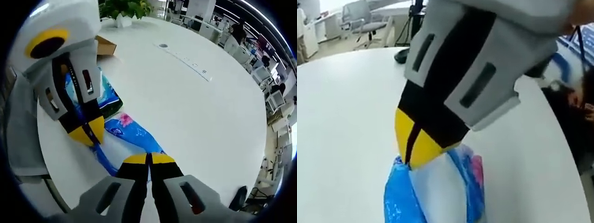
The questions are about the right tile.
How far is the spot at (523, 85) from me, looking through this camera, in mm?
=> About 391 millimeters.
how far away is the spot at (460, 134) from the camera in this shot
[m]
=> About 0.098 meters.
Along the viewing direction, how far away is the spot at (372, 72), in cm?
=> About 37.0 centimeters.
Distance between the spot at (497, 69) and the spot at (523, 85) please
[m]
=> About 0.361 meters.
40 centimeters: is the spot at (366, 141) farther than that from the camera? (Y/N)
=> N.
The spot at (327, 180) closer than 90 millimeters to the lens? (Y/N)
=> N.
